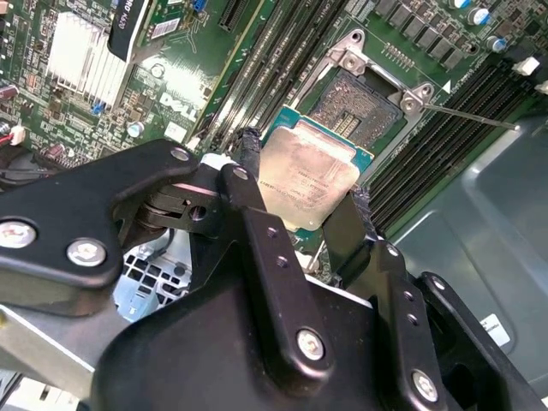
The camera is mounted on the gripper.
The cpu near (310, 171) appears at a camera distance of 142mm.
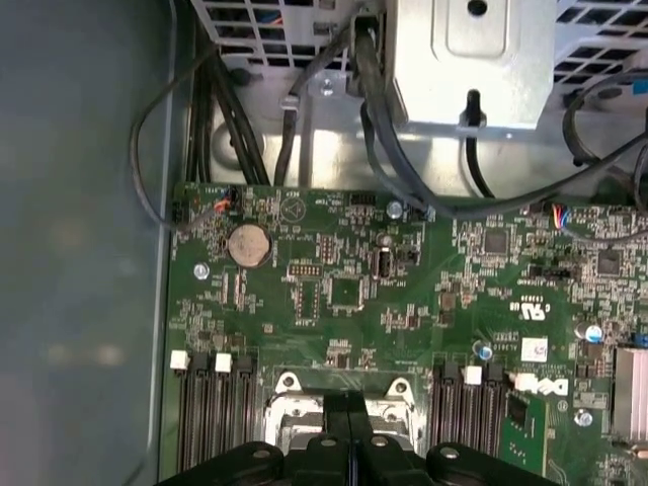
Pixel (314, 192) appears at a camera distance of 201mm.
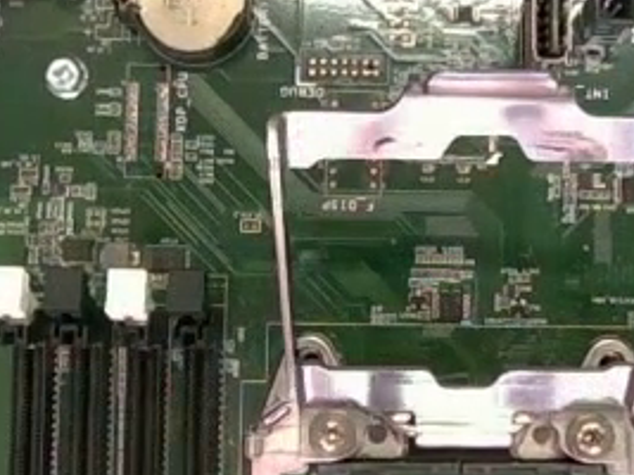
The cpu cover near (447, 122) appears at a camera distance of 172mm.
